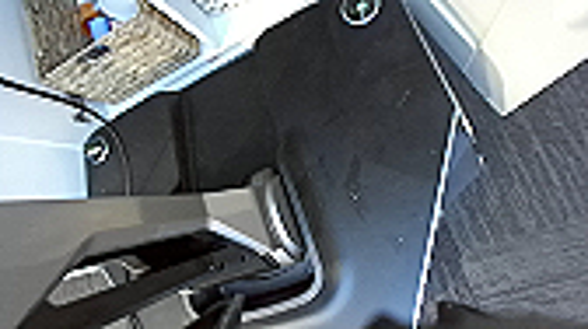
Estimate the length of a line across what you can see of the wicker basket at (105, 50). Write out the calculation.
True size ≈ 37.0 cm
Edges: (36, 50), (197, 50)
Apparent size = 197 − 36 = 161 px
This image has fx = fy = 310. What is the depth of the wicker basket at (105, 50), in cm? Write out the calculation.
Distance from the camera = focal length × true size ÷ apparent size = 310 × 37.0 ÷ 161 = 71.2 cm
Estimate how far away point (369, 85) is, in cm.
41.9
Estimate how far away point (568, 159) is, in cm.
56.2
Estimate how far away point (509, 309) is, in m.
0.57
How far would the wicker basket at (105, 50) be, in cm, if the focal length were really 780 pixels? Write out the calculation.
Distance from the camera = focal length × true size ÷ apparent size = 780 × 37.0 ÷ 161 = 179.3 cm
